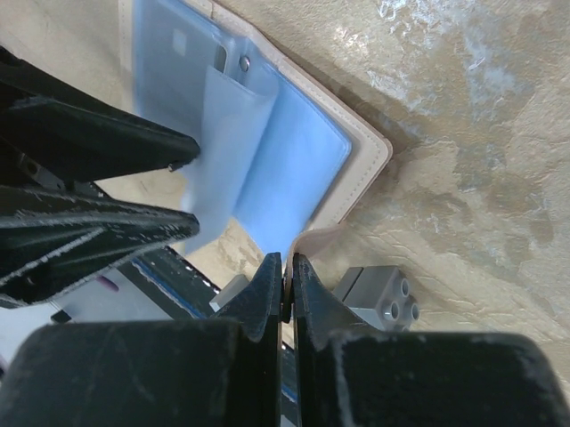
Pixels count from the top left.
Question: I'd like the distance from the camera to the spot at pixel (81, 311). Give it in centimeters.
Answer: 61.0 centimeters from the camera.

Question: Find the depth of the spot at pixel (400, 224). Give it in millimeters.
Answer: Close to 163 millimeters.

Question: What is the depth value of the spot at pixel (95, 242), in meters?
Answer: The depth is 0.142 meters.

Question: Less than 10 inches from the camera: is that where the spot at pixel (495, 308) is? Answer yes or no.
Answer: yes

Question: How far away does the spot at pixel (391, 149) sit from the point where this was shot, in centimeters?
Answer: 14.1 centimeters from the camera.

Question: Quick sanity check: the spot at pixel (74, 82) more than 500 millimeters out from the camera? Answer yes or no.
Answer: no

